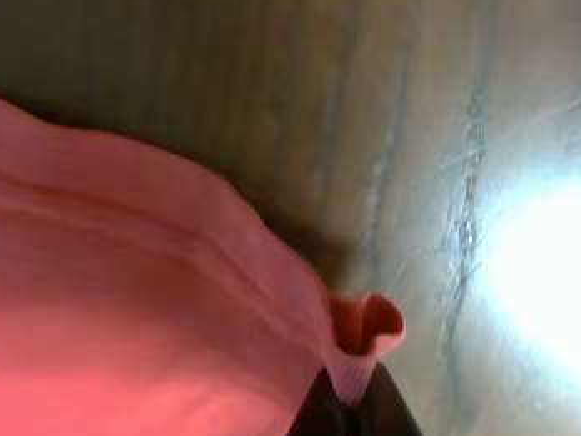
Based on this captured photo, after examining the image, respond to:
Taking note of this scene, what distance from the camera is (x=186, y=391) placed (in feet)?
0.361

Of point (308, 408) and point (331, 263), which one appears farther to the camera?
point (331, 263)

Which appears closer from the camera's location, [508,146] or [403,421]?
[403,421]

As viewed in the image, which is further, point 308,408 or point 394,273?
point 394,273

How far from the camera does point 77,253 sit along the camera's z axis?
0.335 feet

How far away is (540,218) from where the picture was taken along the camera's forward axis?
3.88 inches

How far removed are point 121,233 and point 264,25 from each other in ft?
0.146

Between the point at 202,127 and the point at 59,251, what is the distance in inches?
1.35

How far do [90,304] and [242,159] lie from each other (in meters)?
0.039

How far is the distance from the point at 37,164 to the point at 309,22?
2.05 inches

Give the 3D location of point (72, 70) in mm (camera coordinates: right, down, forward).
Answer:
(-37, -25, 97)

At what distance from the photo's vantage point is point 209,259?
0.330 feet

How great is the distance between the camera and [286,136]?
0.097 metres

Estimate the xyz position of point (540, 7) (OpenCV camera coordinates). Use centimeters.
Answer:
(4.2, -3.5, 8.6)

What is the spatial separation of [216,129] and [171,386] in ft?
0.169

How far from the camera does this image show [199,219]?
98 millimetres

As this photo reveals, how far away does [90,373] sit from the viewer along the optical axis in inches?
4.34

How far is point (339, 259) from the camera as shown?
0.105 m

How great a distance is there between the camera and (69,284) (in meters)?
0.104

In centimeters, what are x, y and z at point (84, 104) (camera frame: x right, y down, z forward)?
(-3.6, -2.0, 9.8)
